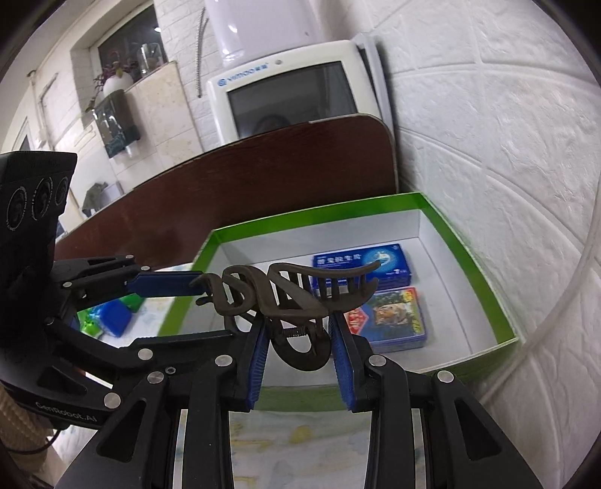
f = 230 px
Q: Give the range difference of pixel (476, 234) relative to pixel (367, 450).
A: 2.9 cm
Q: Not the pixel distance, the real one: how far is the box @ (300, 218) from pixel (142, 257)?
A: 29.3 cm
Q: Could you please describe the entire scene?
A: A black gripper holds a brown hair clip in the foreground, and behind it an open green-rimmed box contains two small, colourful packs. A dark reddish-brown board stands behind the box, with a white device with a dark screen beyond it. The surrounding walls are pale and textured, and a window recess holding a few items is visible at the upper left.
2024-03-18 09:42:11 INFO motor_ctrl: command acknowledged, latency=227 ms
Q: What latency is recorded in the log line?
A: The recorded latency is 227 ms.
Q: Given the box @ (300, 218) and the point @ (391, 320), return the one closer to the camera.
A: the point @ (391, 320)
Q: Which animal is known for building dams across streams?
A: The beaver is known for building dams across streams.
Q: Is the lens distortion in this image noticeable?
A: Yes, the image has a wide-angle look, with visibly curved lines and dark, rounded corners.
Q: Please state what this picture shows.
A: The picture shows a dark robotic gripper holding a brown claw-style hair clip in front of an open white box with a green rim.
